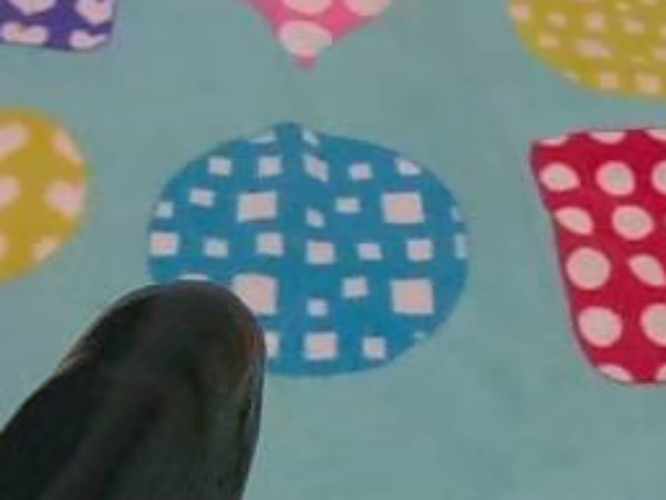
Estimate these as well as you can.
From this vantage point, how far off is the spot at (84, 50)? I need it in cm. It's 49.7cm away.
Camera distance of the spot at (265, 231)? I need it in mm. It's about 440mm away.
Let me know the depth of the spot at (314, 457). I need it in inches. It's 14.7in away.
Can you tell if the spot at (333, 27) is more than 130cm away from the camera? no
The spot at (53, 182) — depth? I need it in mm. Approximately 446mm.
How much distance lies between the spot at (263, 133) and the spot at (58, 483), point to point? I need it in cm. ~41.3cm
